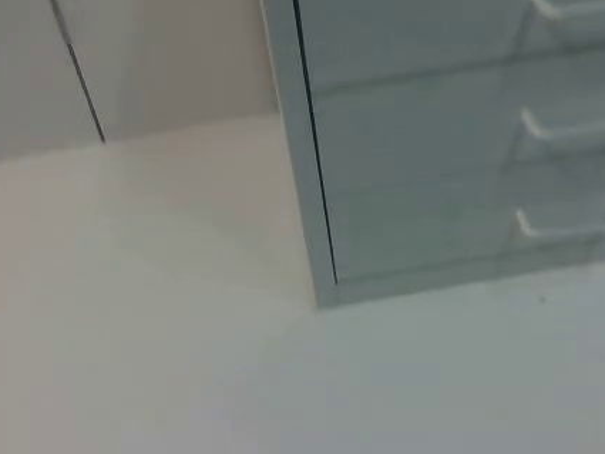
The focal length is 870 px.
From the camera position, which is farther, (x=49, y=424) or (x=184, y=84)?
(x=184, y=84)

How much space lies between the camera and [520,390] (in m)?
0.523

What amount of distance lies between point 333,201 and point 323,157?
35mm

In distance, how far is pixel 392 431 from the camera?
51.1 cm

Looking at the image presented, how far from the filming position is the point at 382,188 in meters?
0.538

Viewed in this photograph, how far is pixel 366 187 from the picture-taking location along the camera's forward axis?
0.536 meters

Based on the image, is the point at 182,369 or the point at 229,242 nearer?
the point at 182,369

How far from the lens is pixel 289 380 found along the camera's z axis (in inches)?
21.79

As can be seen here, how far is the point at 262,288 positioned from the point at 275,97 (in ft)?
0.816

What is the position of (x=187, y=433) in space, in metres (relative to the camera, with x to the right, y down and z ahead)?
(-0.070, 0.126, 0.531)

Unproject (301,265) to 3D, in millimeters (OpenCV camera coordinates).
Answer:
(-1, 28, 641)

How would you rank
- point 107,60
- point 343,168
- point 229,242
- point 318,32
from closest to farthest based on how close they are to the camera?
point 318,32 < point 343,168 < point 229,242 < point 107,60

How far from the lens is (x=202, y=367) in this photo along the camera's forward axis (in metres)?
0.573

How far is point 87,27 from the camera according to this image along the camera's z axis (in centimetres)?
74.8

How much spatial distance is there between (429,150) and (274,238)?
0.186 m

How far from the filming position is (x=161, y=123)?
816 millimetres

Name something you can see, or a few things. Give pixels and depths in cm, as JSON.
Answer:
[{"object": "cabinet", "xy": [511, 121], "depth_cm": 51.5}]

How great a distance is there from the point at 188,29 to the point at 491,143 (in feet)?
1.113
